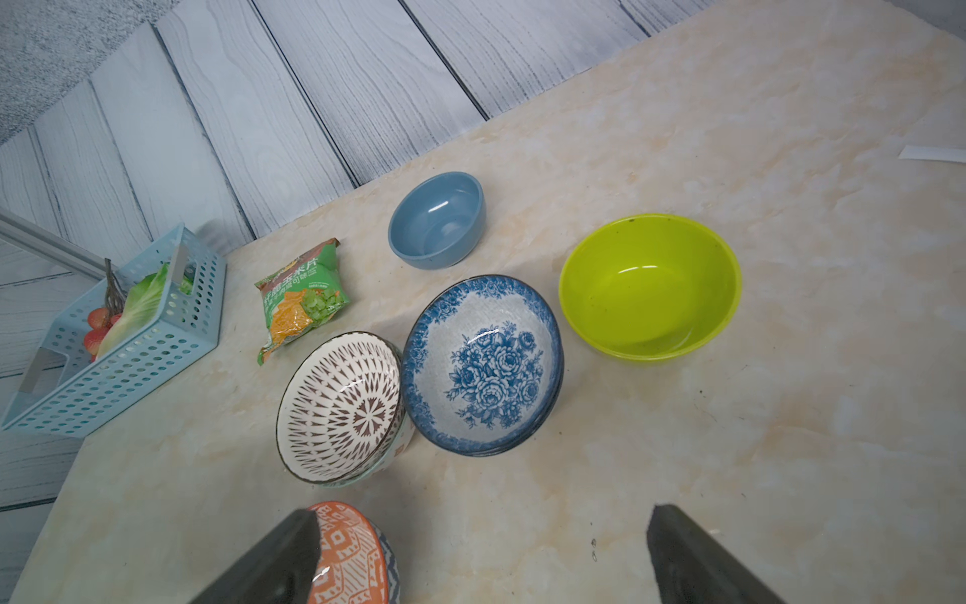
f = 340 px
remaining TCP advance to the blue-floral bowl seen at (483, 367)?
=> approximately 16.1 centimeters
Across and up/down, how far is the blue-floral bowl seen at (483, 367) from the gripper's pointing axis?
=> right: 0.2 centimeters, then down: 6.6 centimeters
